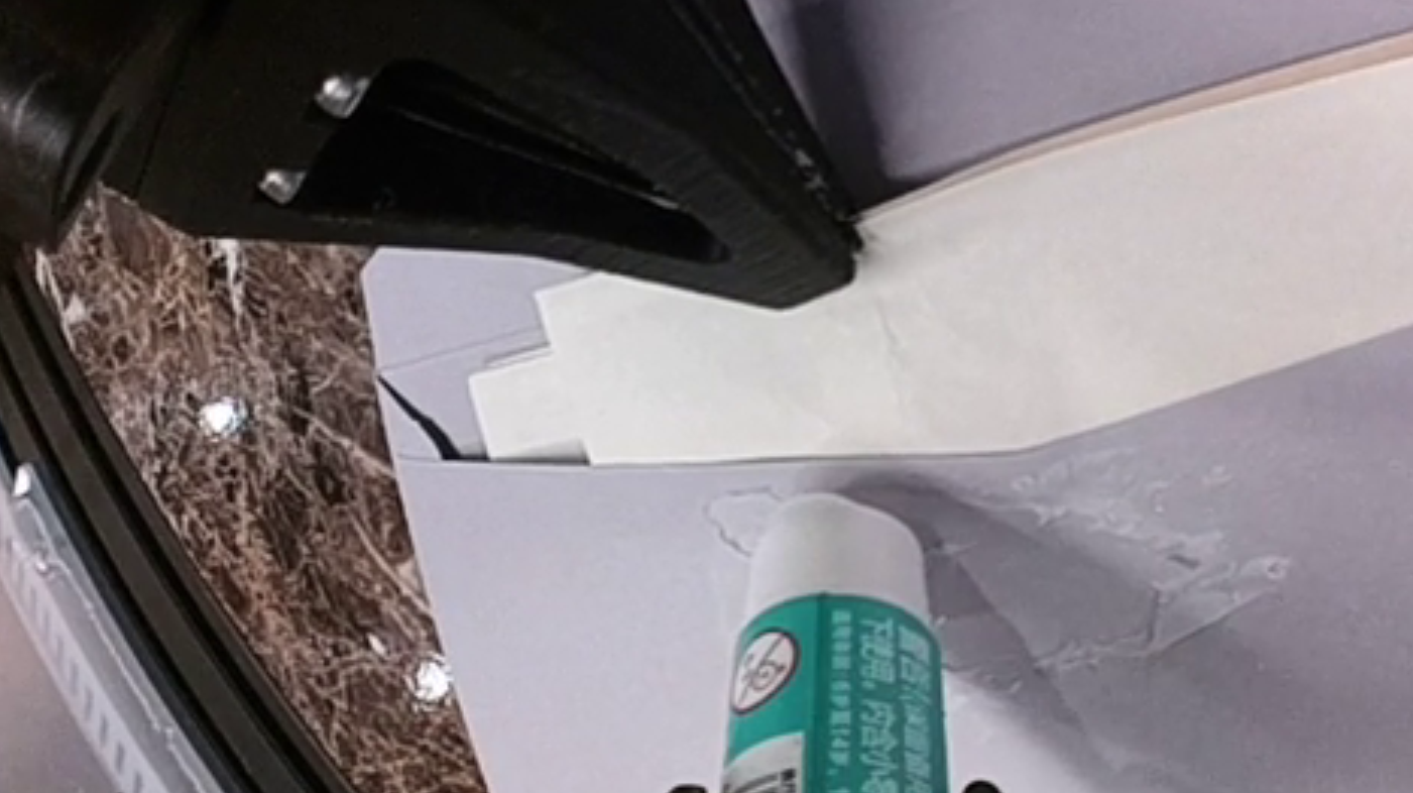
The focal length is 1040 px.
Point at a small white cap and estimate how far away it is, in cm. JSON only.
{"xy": [827, 543], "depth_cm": 11.3}
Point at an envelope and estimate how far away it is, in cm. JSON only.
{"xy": [1390, 661], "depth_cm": 10.4}
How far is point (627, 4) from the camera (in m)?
0.085
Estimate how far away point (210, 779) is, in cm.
22.1
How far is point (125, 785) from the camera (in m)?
0.251
